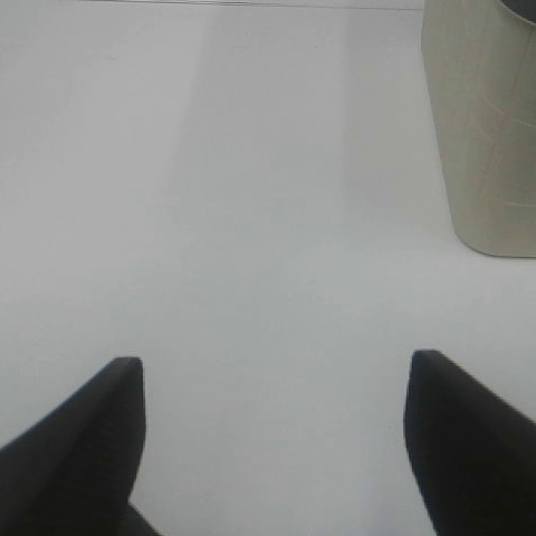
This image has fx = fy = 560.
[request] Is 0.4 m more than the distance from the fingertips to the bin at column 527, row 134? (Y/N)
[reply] Y.
